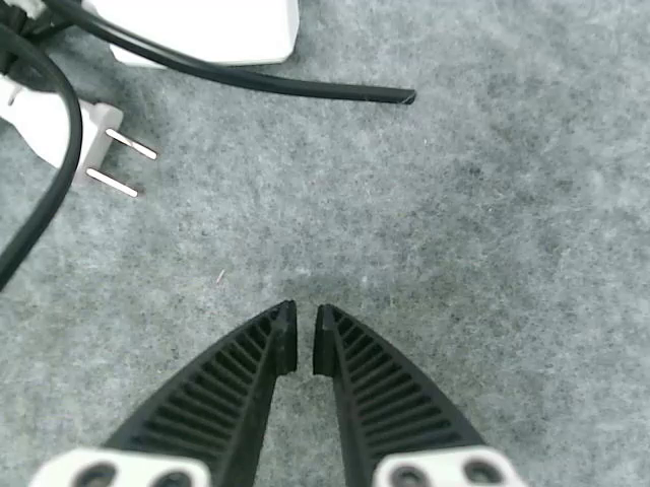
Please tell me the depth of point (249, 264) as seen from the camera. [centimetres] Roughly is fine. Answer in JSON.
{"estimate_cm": 14}
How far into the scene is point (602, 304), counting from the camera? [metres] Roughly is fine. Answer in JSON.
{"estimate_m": 0.15}
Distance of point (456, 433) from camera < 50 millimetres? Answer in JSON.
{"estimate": false}
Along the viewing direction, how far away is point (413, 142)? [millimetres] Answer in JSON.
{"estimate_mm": 147}
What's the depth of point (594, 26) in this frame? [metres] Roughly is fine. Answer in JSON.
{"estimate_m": 0.16}
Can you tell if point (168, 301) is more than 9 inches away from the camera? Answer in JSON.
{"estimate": false}
